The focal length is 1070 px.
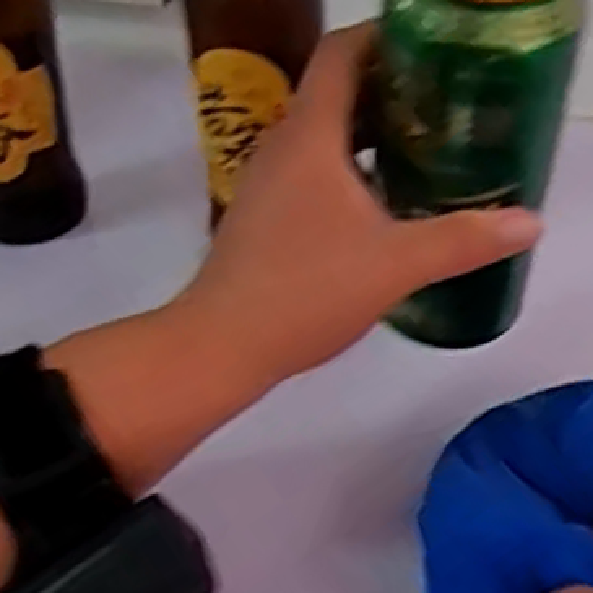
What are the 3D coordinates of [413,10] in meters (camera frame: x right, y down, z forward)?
(0.036, -0.088, 0.324)

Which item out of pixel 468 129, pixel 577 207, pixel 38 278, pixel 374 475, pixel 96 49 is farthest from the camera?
pixel 96 49

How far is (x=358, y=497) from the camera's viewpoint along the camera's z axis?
425 millimetres

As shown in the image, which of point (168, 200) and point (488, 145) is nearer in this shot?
point (488, 145)

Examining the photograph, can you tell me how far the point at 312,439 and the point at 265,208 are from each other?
12.6 centimetres

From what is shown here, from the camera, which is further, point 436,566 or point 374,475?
point 374,475

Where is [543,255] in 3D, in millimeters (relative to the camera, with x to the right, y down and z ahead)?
(117, -19, 508)

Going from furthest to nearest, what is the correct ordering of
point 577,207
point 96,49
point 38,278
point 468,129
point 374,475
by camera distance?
point 96,49, point 38,278, point 577,207, point 374,475, point 468,129

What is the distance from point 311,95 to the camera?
0.359 meters

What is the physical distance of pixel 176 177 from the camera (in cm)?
66.1

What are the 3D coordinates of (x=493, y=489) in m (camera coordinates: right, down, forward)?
(0.066, 0.065, 0.368)

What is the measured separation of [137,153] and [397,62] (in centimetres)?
39.9

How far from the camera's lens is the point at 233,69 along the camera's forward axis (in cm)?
49.1

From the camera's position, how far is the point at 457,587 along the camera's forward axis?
351mm

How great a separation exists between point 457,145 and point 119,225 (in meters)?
0.315

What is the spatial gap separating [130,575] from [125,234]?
32.1cm

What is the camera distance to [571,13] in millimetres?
313

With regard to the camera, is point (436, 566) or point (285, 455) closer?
point (436, 566)

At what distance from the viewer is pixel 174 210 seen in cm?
64.2

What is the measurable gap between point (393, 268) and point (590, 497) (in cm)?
10.3

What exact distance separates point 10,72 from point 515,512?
1.135 feet

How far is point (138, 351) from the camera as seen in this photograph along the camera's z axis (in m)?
0.353

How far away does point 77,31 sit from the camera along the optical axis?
2.818 feet
